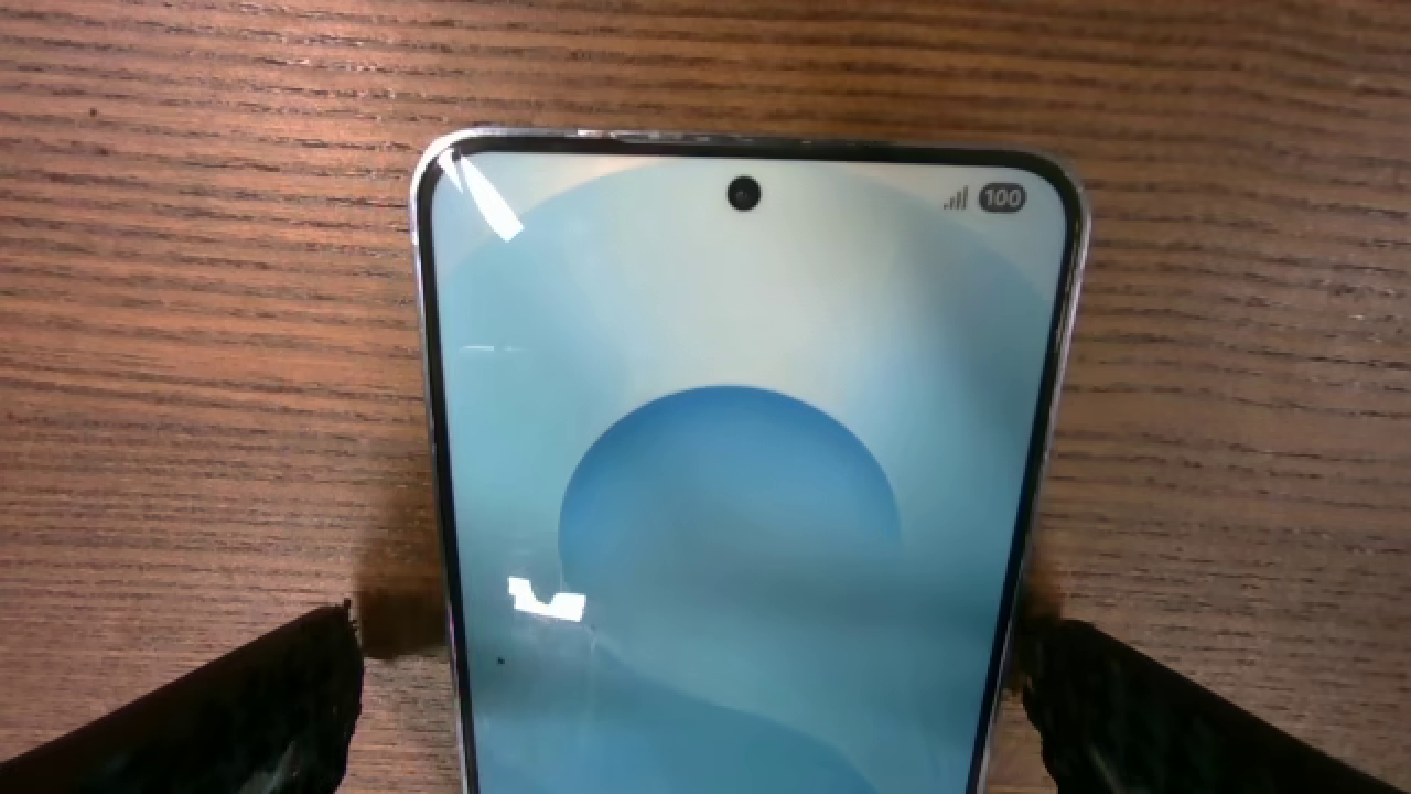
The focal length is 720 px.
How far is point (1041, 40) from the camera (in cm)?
7.6
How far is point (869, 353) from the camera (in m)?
0.08
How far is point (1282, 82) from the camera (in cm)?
7.7
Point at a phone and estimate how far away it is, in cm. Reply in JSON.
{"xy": [746, 320], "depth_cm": 8.0}
